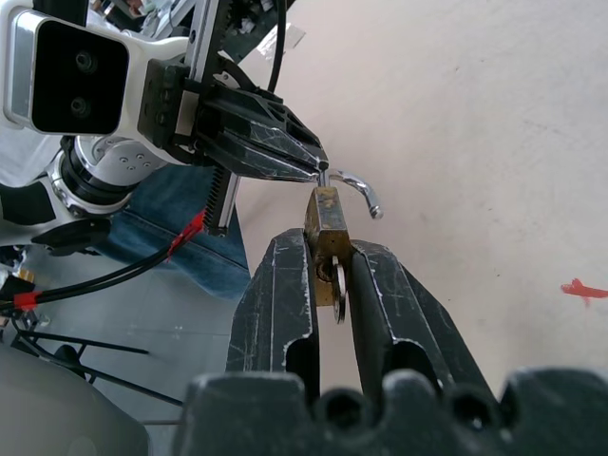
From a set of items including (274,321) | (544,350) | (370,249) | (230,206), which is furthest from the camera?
(230,206)

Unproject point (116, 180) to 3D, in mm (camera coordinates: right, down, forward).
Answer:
(-139, -37, 284)

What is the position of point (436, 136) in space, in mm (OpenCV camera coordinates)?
(90, -61, 247)

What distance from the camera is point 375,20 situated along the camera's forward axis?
0.378m

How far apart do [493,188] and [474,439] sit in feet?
0.590

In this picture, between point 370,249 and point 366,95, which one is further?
point 366,95

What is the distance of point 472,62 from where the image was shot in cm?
25.9

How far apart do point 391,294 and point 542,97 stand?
20.2 cm

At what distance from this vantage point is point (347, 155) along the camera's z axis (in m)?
0.299

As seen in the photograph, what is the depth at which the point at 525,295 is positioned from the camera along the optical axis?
167mm

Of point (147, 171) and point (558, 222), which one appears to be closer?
point (558, 222)

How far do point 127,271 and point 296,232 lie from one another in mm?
254

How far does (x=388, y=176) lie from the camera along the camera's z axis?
0.847 ft

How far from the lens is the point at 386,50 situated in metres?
0.337

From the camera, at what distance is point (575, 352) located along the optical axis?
147 millimetres

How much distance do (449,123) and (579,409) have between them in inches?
8.78

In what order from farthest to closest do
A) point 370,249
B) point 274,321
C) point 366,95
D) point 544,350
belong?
point 366,95 > point 544,350 > point 370,249 > point 274,321

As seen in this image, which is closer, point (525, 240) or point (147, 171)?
point (525, 240)

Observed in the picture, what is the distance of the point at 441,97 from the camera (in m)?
0.261

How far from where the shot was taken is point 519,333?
0.532 feet

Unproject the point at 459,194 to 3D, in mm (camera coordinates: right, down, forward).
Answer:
(91, -20, 214)

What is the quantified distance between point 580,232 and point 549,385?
5.66 inches

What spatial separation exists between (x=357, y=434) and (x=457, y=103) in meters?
0.247
